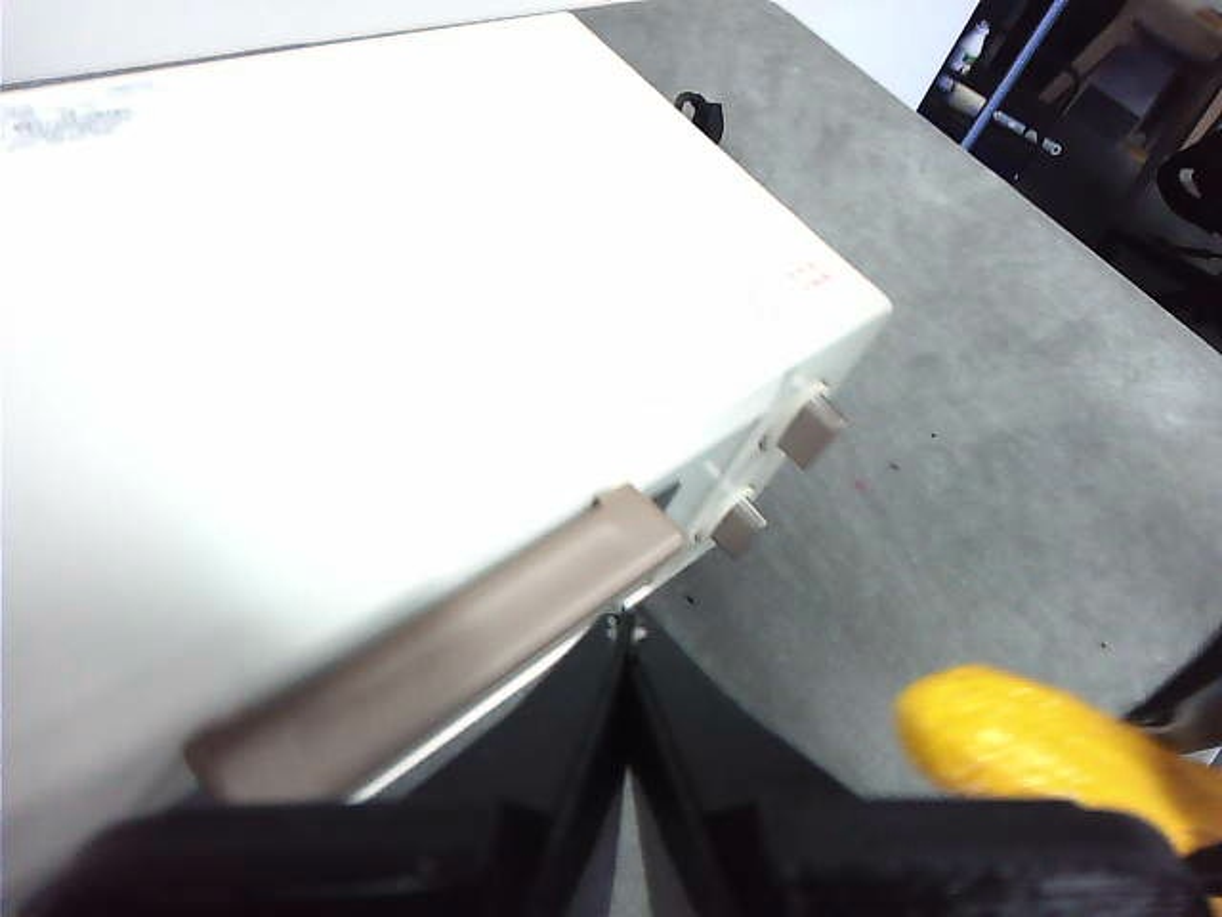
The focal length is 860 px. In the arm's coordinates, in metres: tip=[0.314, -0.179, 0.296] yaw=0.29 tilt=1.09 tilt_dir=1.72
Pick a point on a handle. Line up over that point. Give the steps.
Handle: pixel (440, 650)
Where the gripper would land: (534, 846)
Error right in the image ≈ -0.024 m
Error up in the image ≈ 0.045 m
Image right, in the arm's axes = (cos(yaw), sin(yaw)) = (cos(0.29), sin(0.29)) = (0.958, 0.286)
Image up, in the arm's axes = (-sin(yaw), cos(yaw)) = (-0.286, 0.958)
Move = error right · image right + error up · image up = -0.024 · (0.958, 0.286) + 0.045 · (-0.286, 0.958) = (-0.036, 0.036) m
New position = tip + move = (0.314, -0.179) + (-0.036, 0.036) = (0.278, -0.143) m
Length of the move = √((-0.036)² + 0.036²) = 0.051 m
Lined up before moving (within 0.02 m)? 0.051 ≥ 0.02, so no
